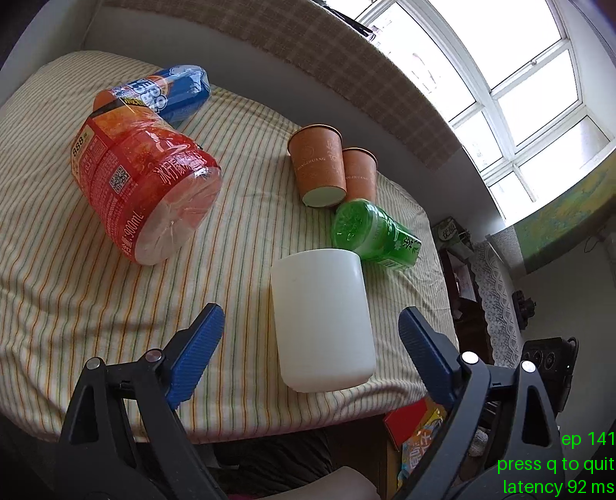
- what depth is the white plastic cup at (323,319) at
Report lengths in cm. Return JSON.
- {"estimate_cm": 14.1}
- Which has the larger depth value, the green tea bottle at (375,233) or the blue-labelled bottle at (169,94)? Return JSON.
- {"estimate": "green tea bottle"}
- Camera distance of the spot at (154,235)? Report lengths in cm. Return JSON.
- {"estimate_cm": 10.9}
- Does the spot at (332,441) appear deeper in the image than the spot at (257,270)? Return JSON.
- {"estimate": true}
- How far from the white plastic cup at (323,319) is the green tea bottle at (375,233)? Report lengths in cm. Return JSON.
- {"estimate_cm": 12.6}
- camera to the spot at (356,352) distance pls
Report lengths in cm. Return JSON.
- {"estimate_cm": 13.6}
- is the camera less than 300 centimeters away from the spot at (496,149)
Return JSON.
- {"estimate": true}
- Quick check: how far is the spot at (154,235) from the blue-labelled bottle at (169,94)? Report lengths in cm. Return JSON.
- {"estimate_cm": 14.5}
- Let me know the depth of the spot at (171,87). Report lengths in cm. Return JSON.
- {"estimate_cm": 15.4}
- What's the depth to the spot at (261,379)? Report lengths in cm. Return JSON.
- {"estimate_cm": 15.7}
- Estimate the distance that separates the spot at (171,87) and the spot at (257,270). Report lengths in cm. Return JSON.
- {"estimate_cm": 19.1}
